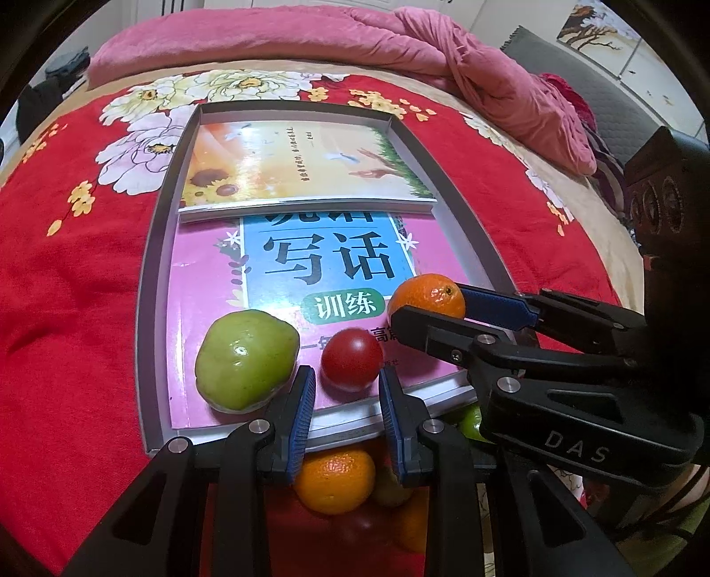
Of the surface at (x=282, y=422) and the surface at (x=115, y=290), the camera is closer to the surface at (x=282, y=422).
The range from the camera to the surface at (x=322, y=359) is 12.5 cm.
Seen from the camera, the surface at (x=283, y=211) lies further off than the surface at (x=287, y=471) by about 11.6 cm.
Taking depth into account, the surface at (x=282, y=422) and the surface at (x=115, y=290) are 14.2 cm apart.
